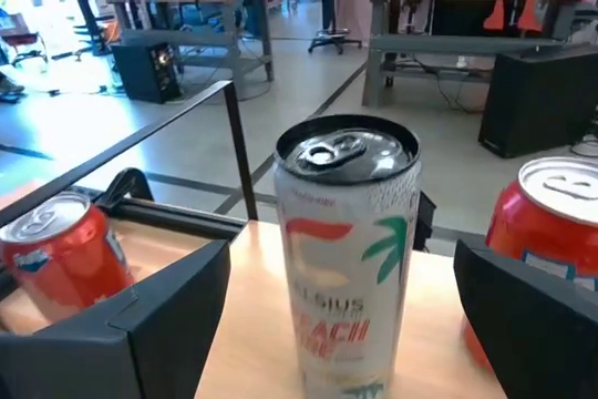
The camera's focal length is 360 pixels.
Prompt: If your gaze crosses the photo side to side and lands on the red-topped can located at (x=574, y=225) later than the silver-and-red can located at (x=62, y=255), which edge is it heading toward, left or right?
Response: right

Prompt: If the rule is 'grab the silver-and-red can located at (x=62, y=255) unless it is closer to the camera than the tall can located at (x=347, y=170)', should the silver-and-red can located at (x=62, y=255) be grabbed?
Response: yes

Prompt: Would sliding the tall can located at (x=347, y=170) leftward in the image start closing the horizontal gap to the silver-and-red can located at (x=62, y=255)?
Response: yes

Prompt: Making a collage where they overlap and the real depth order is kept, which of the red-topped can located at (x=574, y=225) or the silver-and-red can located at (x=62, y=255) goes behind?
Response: the silver-and-red can

